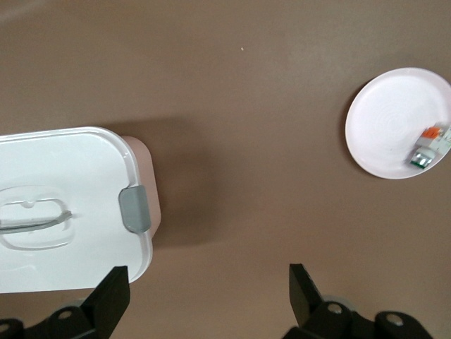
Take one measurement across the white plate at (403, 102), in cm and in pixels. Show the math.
True size ~ 18.5 cm
Edges: (398, 69), (398, 179)
Apparent size = 179 - 69 = 110 px
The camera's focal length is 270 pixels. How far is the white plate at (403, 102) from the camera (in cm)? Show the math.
Distance from the camera = focal length * true size / apparent size = 270 * 18.5 / 110 = 45.4 cm
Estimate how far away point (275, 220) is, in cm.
52.6
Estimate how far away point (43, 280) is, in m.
0.419
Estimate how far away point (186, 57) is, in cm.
47.8
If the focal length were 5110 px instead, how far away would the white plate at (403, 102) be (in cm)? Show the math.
Distance from the camera = focal length * true size / apparent size = 5110 * 18.5 / 110 = 859.4 cm
